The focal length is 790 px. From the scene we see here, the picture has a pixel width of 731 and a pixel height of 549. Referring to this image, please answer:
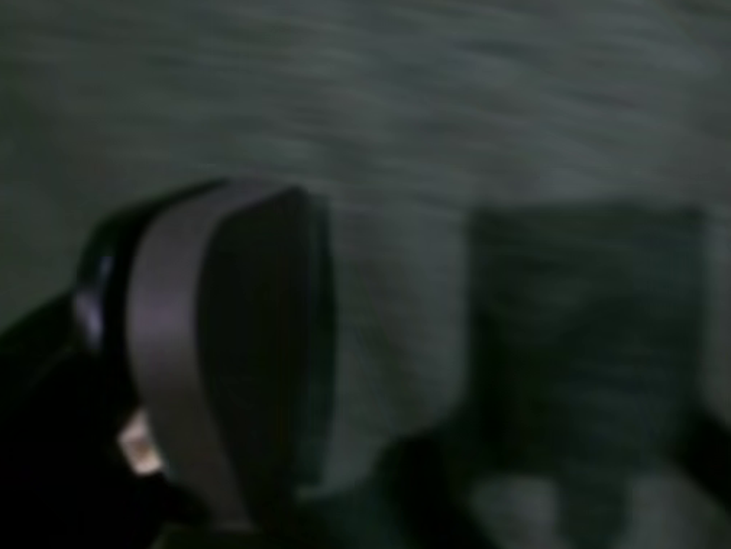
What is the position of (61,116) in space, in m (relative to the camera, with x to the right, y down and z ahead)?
(-0.050, -0.027, 0.152)

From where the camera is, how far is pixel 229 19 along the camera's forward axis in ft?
0.479

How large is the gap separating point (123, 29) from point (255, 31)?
23 millimetres

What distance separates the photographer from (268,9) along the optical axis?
144 millimetres

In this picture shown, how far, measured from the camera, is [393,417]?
4.84 inches

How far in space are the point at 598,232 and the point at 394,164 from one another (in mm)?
37

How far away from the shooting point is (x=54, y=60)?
0.156m

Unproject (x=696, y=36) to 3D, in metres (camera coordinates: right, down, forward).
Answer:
(0.052, -0.038, 0.119)

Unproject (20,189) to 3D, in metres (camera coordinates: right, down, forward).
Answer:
(-0.058, -0.014, 0.155)

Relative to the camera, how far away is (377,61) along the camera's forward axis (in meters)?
0.137

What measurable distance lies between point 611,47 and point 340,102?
0.046 meters

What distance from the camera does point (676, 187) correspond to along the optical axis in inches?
4.15

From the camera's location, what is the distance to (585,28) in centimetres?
12.5

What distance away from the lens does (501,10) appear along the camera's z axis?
0.130 m

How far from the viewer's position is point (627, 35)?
123mm
